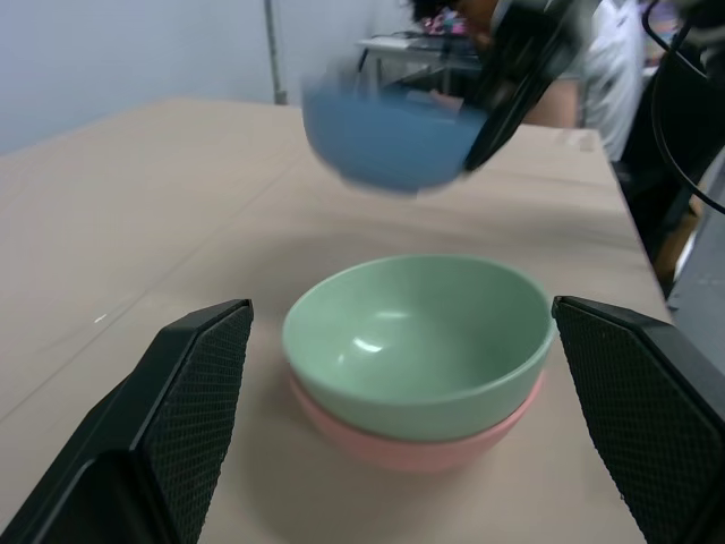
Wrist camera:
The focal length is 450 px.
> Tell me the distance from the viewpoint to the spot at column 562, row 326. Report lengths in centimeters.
Roughly 10.1 centimetres.
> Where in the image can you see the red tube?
No red tube visible.
